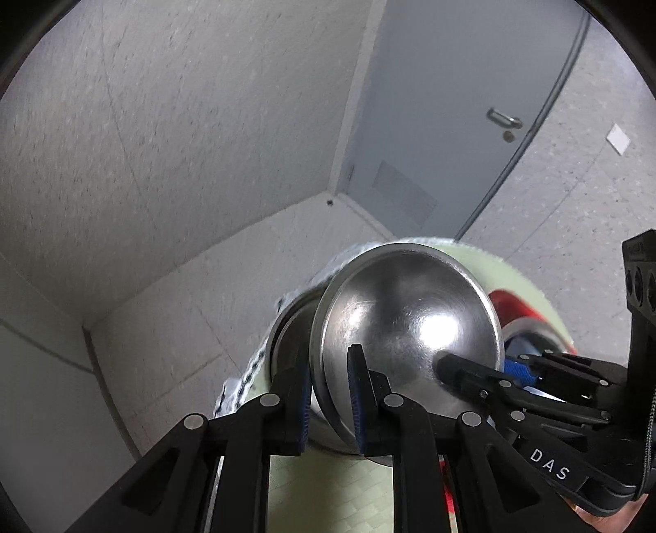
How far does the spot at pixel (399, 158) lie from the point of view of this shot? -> 1.263 metres
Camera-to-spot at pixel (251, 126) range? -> 0.950 metres
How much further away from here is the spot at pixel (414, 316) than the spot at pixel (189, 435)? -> 0.095 metres
